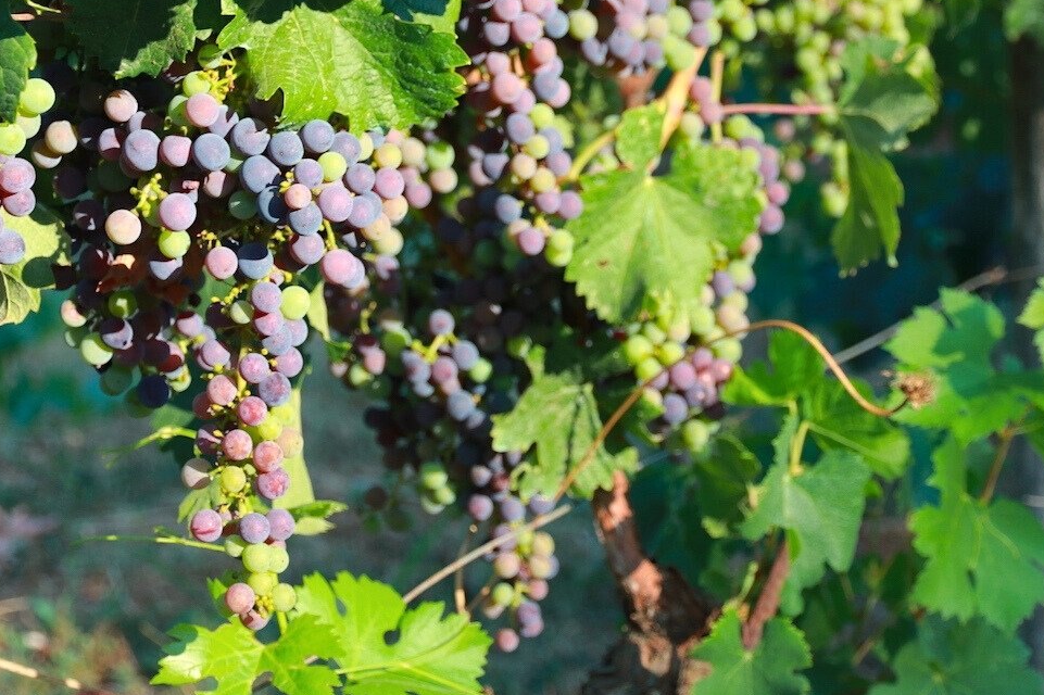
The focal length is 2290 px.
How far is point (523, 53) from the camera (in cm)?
107.5
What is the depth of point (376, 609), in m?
1.077
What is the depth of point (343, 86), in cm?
90.1
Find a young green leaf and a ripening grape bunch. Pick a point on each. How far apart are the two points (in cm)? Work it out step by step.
Young green leaf: at (338, 53), depth ≈ 90.2 cm
Ripening grape bunch: at (218, 279), depth ≈ 92.8 cm
Gap across the image ≈ 10.3 cm
Depth gap = 92.8 - 90.2 = 2.6 cm
Distance = √(gap across the image² + depth gap²) = √(10.3² + 2.6²) = 10.6 cm
